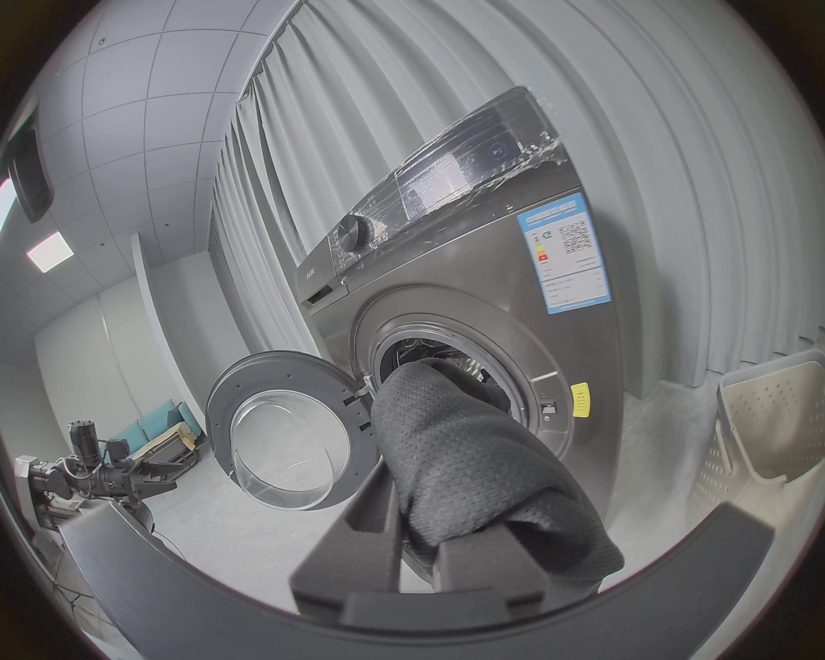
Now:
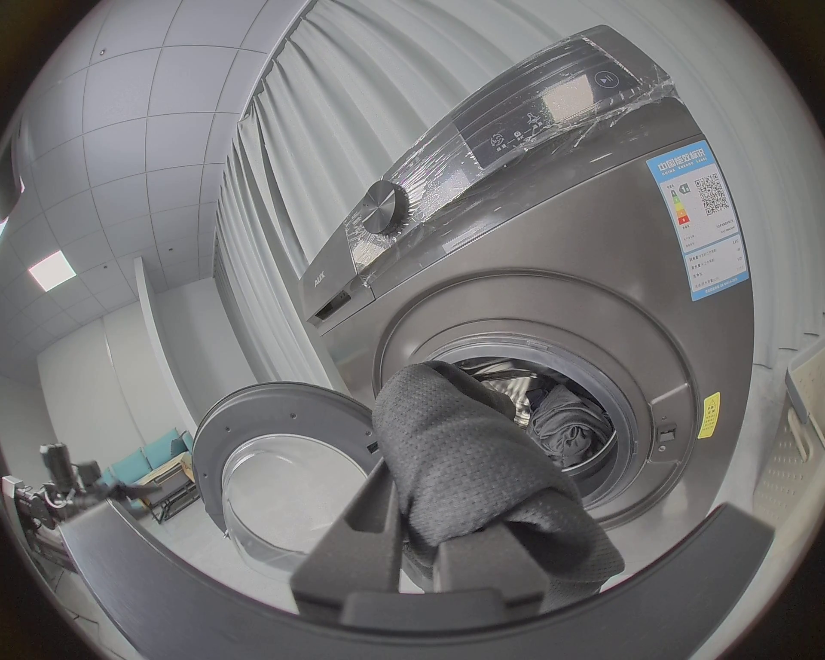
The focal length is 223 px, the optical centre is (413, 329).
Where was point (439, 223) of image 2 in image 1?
[386, 249]
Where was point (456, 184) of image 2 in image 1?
[397, 223]
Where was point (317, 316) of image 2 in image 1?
[308, 301]
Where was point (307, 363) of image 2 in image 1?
[298, 335]
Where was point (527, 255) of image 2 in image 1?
[438, 275]
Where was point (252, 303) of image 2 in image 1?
[248, 280]
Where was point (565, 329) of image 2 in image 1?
[465, 324]
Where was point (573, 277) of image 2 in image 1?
[465, 291]
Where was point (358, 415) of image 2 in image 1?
[336, 378]
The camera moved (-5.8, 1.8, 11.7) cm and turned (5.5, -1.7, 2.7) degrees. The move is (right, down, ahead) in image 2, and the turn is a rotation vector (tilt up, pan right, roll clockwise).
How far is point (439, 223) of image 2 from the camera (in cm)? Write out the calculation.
Match in image 1: (386, 249)
Lens distortion: small
With the camera's turn undone = (386, 249) rotated by (-5.5, 1.7, -2.7) degrees = (390, 274)
Parallax in y = 274 - 223 = 51 px
Pixels from centre = 274 - 329 = -55 px
Depth = (focal length · move down - pixels from centre · move ahead) / parallax = (223 · 1.8 - (-55) · 11.7) / 51 = (401.4 - (-643.5)) / 51 = 1044.9 / 51 = 20.5 cm
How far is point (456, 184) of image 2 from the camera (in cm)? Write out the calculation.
Match in image 1: (397, 223)
Lens distortion: too large to triangulate
Estimated depth ≈ 17.2 cm
